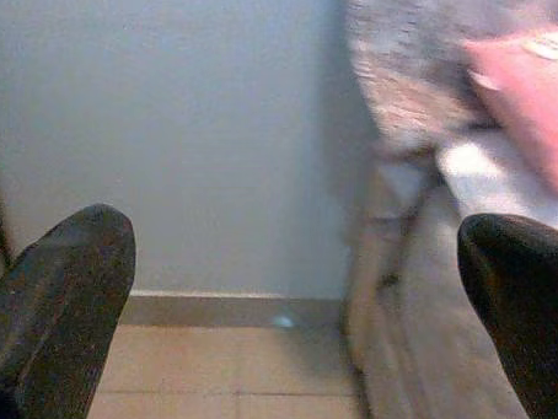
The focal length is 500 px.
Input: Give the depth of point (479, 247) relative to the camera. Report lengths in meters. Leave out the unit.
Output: 0.095
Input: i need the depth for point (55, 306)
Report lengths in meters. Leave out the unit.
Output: 0.065
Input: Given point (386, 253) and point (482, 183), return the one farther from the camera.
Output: point (386, 253)
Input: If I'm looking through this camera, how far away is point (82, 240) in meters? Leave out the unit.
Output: 0.079
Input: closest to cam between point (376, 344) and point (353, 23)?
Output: point (353, 23)
